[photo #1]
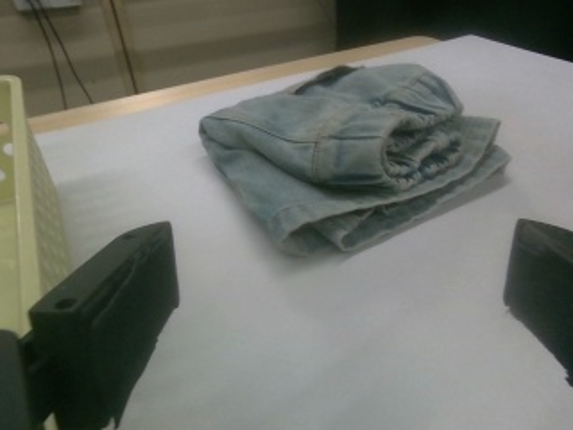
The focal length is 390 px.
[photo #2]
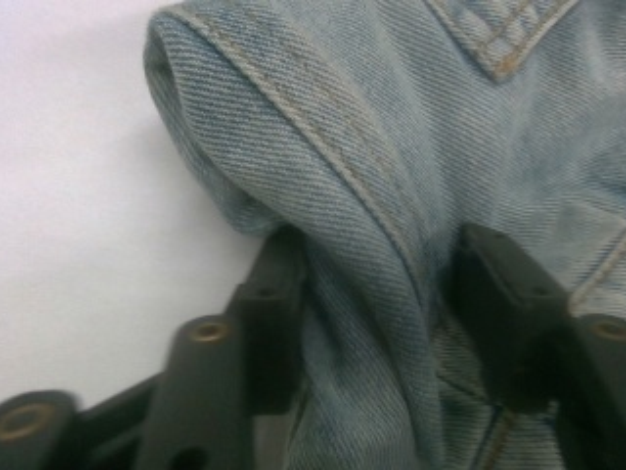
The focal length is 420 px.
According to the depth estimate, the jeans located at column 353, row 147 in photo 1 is 9 inches from the camera.
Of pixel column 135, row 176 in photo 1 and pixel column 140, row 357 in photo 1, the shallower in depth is pixel column 140, row 357 in photo 1.
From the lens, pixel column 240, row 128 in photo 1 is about 11 inches away.
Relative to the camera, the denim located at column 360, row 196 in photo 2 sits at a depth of 3 inches.
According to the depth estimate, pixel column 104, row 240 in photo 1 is 10 inches from the camera.
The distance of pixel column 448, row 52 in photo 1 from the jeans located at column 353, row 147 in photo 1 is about 16 inches.
